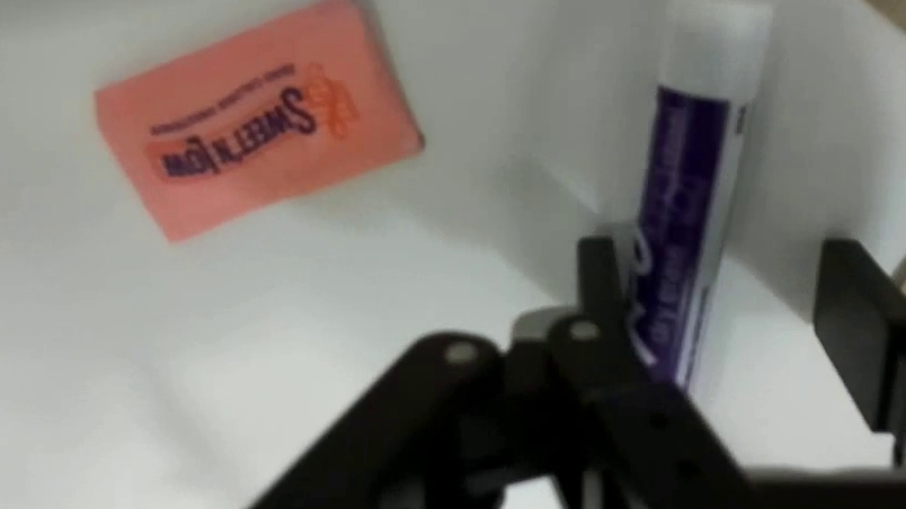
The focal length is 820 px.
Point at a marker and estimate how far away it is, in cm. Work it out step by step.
Position in the image: (686, 193)
Edges: (643, 178), (732, 195)
Span in the image = sqrt((732 - 643)**2 + (195 - 178)**2) = 91 px
Physical span ~ 1.8 cm
Depth = focal length * physical span / span in the image = 820 * 1.8 / 91 = 16.2 cm
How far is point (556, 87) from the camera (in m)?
0.161
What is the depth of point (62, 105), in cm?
16.6
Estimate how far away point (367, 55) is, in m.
0.159
